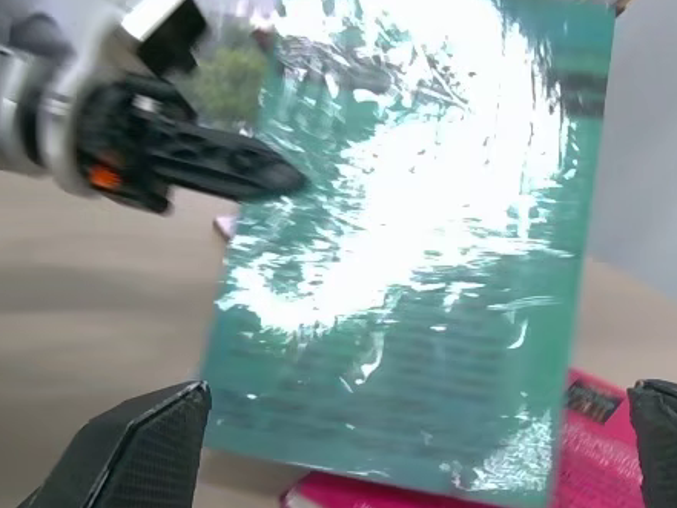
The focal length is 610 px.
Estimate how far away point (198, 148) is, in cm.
27.8
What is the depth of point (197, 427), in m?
0.097
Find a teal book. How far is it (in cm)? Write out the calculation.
Location: (396, 306)
Endpoints: (267, 202), (581, 262)
Size in the image = √((581 - 267)² + (262 - 202)²) = 320 px
Real size ≈ 14.5 cm
Depth = focal length × real size / size in the image = 610 × 14.5 / 320 = 27.6 cm
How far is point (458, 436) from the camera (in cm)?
25.6
